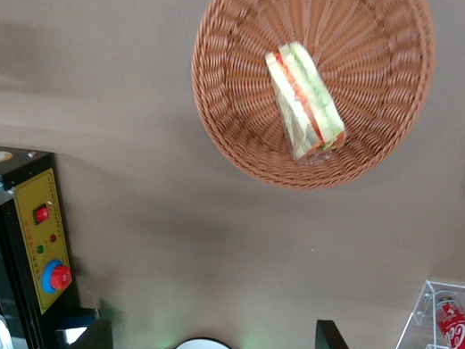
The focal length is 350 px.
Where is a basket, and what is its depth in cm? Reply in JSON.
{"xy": [249, 147], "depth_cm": 49.9}
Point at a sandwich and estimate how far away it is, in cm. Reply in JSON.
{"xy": [303, 104], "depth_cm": 40.4}
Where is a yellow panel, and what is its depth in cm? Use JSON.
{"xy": [47, 254], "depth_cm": 57.1}
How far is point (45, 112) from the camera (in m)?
0.54
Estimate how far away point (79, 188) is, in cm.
58.9
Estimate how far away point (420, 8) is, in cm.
38.8
